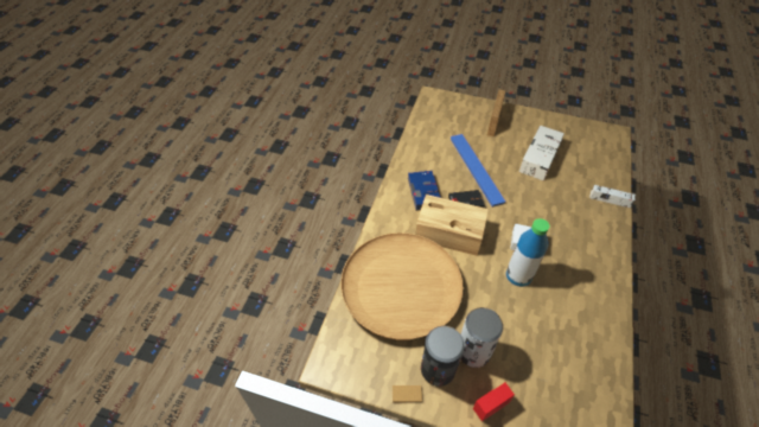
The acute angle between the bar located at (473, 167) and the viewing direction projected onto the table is 19°.
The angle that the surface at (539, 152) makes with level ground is 0°.
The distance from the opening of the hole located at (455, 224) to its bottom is 2 cm.
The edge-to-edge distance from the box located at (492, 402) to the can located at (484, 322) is 5 cm.
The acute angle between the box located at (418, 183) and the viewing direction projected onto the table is 10°.
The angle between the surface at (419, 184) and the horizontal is 1°.
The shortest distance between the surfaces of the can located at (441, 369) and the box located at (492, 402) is 6 cm.
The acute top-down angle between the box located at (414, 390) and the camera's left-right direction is 1°.
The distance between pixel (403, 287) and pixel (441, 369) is 23 cm.
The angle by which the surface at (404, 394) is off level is 1°.
